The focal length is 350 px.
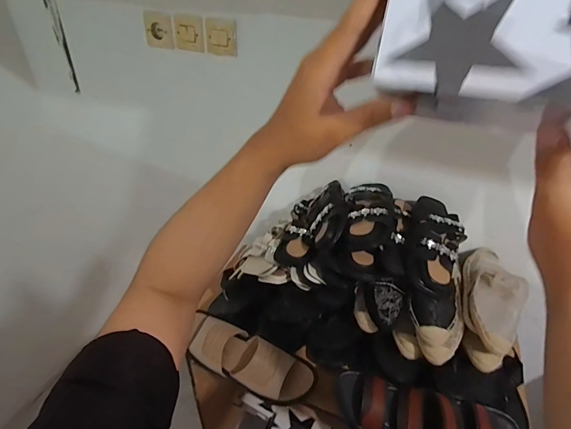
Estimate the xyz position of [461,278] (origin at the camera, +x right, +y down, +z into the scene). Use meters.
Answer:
(0.395, 0.143, 0.797)

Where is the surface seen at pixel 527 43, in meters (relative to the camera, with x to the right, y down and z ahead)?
(0.116, -0.082, 0.169)

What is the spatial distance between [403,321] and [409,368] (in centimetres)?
10.3

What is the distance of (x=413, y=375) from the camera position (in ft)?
2.363

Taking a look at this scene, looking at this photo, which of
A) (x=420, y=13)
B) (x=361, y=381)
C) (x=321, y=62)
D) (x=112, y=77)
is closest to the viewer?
(x=420, y=13)

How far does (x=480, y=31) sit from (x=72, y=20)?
1.162 m

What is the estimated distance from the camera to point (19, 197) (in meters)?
0.880

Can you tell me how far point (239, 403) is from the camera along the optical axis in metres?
1.193

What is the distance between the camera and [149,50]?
1.068 meters

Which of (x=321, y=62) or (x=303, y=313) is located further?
(x=303, y=313)

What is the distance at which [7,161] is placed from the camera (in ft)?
2.652

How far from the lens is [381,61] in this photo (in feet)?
0.633

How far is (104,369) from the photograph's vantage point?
0.279 metres

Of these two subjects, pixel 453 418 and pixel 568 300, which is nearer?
pixel 568 300

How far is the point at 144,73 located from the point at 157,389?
1052 mm

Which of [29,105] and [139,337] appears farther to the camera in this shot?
[29,105]

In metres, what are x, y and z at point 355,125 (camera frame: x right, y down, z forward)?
(0.047, -0.059, 0.236)

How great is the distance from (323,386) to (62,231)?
0.853 metres

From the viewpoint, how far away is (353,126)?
9.33 inches

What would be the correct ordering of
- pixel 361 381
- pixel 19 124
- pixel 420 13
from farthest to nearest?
pixel 19 124, pixel 361 381, pixel 420 13

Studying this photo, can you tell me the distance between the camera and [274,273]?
33.64 inches

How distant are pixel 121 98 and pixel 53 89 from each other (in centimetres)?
18.6

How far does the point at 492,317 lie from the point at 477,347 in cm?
7.0
